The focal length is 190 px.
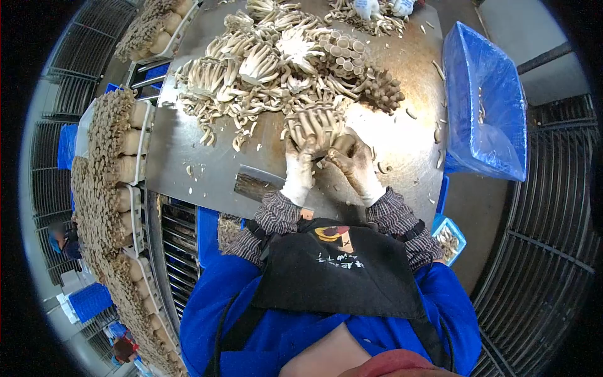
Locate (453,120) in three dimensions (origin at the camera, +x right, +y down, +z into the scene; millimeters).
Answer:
(491, -236, 505)

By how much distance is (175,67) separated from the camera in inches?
24.74

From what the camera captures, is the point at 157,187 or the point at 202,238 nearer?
the point at 157,187

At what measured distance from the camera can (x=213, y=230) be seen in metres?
1.43

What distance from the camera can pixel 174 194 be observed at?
0.68m

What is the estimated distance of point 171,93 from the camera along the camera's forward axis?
2.105 feet

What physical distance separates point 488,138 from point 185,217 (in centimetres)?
192.5

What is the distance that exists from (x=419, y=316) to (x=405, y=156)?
1.720 ft

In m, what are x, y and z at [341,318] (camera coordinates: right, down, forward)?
(0.036, 0.162, 0.197)

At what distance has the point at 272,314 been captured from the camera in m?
0.20

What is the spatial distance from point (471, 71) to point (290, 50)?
0.62m

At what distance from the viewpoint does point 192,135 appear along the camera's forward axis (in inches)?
25.43

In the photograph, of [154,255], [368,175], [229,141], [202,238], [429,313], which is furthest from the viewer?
[202,238]

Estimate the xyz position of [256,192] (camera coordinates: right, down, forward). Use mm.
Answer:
(-191, 13, 642)

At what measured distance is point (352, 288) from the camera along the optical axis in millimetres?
242

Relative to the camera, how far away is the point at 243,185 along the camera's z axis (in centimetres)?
64.5

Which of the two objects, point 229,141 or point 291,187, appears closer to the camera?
point 291,187

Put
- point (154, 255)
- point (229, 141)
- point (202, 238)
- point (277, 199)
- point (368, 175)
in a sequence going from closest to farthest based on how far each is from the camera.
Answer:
1. point (368, 175)
2. point (277, 199)
3. point (229, 141)
4. point (154, 255)
5. point (202, 238)

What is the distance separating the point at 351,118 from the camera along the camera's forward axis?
0.60 meters

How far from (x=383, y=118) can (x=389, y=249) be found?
442 mm

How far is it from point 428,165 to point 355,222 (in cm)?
33.4

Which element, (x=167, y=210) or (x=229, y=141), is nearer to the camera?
(x=229, y=141)

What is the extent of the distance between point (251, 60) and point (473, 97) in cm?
71.9
